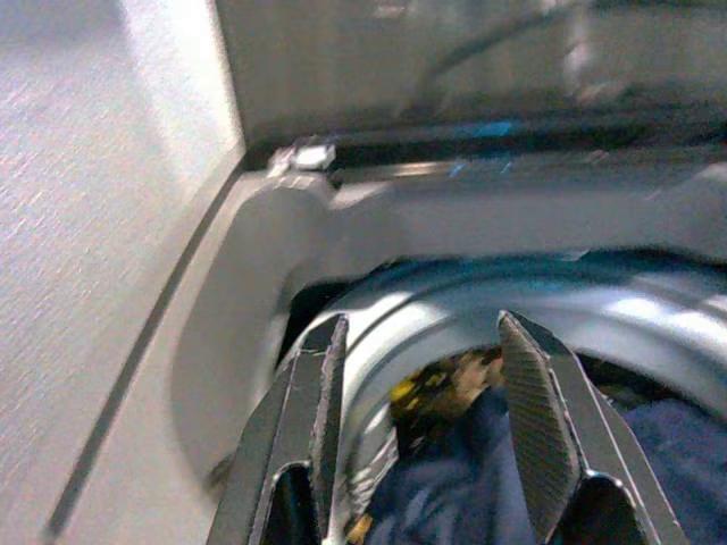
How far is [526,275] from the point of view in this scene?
0.410 m

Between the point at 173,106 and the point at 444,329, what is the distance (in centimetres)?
37.3

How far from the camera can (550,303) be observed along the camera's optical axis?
0.418 meters

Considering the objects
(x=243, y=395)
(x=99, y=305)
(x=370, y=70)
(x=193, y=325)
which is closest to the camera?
(x=193, y=325)

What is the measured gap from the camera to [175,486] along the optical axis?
0.146m

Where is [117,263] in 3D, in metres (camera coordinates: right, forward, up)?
(-0.231, 0.423, 0.006)

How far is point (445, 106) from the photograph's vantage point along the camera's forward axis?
316mm

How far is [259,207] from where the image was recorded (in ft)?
0.952

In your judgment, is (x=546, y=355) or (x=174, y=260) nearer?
(x=546, y=355)

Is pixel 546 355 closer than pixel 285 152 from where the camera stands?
Yes

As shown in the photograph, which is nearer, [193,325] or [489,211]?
[193,325]

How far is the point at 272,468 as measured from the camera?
2.64 inches

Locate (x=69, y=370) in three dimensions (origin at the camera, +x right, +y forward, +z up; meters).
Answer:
(-0.231, 0.354, -0.078)

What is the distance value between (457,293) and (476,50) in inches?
8.03

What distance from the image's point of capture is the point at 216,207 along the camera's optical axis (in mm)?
276

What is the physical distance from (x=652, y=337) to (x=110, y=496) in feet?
1.407

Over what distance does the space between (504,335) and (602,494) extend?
4.4cm

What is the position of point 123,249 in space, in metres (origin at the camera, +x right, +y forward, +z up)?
(-0.231, 0.433, 0.020)

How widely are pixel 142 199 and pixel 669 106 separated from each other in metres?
0.466

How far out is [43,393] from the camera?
0.329 metres

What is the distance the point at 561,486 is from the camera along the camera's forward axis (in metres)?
0.072

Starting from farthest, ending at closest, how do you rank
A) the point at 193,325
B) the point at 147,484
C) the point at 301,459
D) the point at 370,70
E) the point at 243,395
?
1. the point at 370,70
2. the point at 243,395
3. the point at 193,325
4. the point at 147,484
5. the point at 301,459

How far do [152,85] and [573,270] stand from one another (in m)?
0.458
